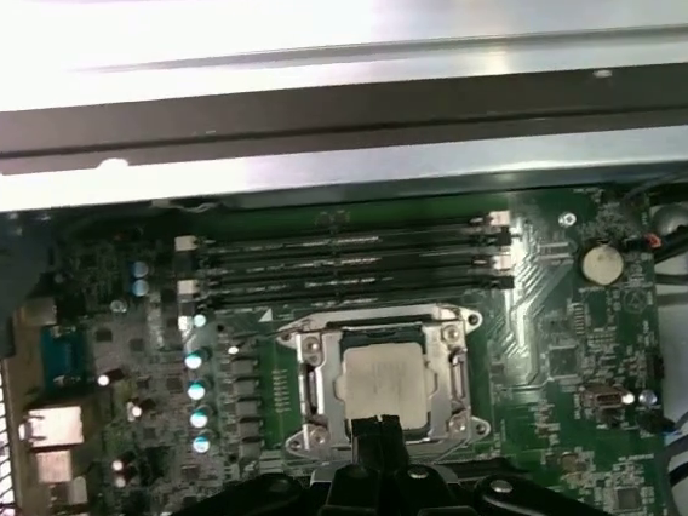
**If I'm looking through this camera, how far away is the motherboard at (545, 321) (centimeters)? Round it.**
24 cm

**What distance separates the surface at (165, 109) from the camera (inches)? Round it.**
3 in

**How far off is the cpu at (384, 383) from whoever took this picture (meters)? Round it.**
0.23 m

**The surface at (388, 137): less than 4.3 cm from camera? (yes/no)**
No

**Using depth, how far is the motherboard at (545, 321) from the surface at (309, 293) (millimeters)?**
120 mm

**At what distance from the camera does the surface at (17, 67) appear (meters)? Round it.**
0.26 m

